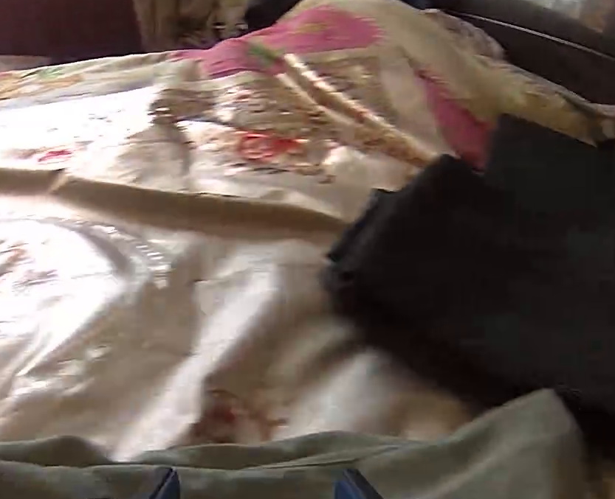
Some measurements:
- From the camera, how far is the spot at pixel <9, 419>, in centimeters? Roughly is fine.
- 25 cm
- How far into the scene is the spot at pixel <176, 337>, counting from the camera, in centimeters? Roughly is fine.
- 33 cm
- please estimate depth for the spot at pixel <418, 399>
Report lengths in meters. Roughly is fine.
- 0.30 m
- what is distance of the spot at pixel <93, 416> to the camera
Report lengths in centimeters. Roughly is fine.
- 26 cm
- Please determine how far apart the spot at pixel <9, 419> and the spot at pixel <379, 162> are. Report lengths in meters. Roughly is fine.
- 0.43 m
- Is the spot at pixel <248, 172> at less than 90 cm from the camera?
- Yes
